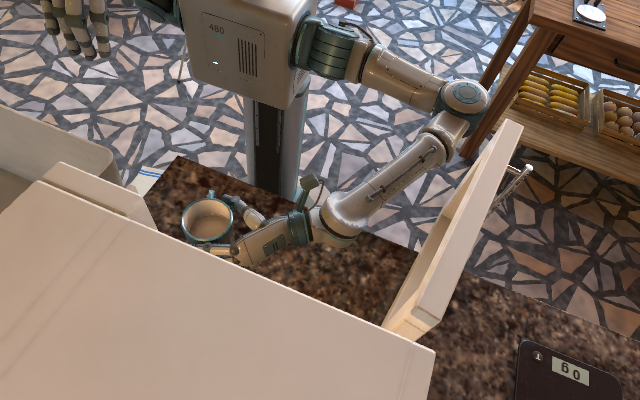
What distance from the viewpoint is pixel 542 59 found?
2784mm

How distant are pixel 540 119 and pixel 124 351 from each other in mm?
2253

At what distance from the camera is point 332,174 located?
1983mm

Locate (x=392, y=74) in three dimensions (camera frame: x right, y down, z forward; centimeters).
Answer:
(14.3, -24.8, 77.0)

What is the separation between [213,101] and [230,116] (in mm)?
148

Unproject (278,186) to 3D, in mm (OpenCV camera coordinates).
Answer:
(-165, -54, 1554)

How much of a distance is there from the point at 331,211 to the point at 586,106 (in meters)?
2.097

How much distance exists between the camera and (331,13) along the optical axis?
9.140 ft

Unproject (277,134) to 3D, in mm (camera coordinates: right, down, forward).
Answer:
(-142, -219, 1307)

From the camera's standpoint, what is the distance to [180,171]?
78.0 cm

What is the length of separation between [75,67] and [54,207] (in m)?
2.211

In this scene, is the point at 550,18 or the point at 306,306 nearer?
the point at 306,306

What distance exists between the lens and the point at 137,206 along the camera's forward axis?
0.431 meters

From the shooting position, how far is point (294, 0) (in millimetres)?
791

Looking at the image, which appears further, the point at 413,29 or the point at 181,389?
the point at 413,29

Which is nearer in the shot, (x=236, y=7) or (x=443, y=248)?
(x=443, y=248)

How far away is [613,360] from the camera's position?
2.201 ft

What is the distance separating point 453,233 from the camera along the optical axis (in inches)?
17.88

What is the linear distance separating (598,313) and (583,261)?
253 mm

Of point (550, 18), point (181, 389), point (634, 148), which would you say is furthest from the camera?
point (634, 148)

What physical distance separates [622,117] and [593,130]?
17.8 centimetres

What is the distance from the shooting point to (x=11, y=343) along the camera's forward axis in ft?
1.098

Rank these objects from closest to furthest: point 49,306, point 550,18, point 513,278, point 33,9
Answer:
1. point 49,306
2. point 550,18
3. point 513,278
4. point 33,9
